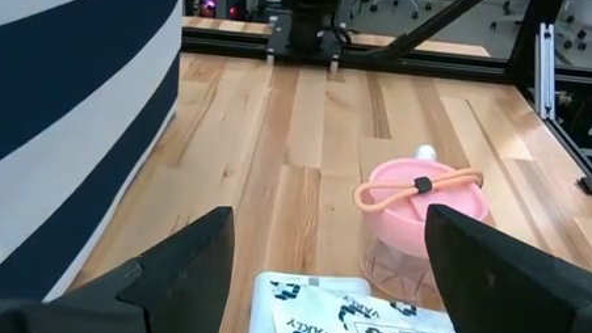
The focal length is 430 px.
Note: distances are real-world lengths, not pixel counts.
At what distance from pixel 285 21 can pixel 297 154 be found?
396 millimetres

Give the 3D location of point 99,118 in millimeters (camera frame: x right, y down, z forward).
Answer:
(-144, -35, 309)

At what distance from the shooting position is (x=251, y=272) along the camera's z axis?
1.197 ft

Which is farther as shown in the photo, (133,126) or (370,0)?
(370,0)

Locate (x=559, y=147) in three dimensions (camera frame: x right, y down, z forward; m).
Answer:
(0.367, -0.027, 0.587)

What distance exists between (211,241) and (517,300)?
2.20 inches

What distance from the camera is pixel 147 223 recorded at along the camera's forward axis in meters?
0.398

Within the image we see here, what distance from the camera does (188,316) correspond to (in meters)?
0.076

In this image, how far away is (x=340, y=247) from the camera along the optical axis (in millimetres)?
396

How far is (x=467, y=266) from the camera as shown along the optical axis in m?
0.085

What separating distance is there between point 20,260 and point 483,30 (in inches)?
152.77

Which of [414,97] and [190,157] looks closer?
[190,157]

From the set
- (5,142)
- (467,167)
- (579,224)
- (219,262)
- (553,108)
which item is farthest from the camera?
(553,108)

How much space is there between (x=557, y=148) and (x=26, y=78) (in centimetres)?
62.4

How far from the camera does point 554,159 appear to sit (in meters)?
0.562

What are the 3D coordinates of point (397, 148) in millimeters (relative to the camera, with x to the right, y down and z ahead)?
(130, -23, 548)

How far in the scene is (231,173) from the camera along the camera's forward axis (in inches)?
18.63

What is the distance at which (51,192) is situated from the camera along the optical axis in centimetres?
27.0

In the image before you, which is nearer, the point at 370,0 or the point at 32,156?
the point at 32,156

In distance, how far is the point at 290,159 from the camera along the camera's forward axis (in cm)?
50.8

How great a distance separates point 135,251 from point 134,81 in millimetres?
147

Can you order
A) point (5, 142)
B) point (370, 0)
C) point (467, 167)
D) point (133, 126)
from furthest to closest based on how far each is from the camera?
point (370, 0)
point (467, 167)
point (133, 126)
point (5, 142)

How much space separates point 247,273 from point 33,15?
0.245 meters
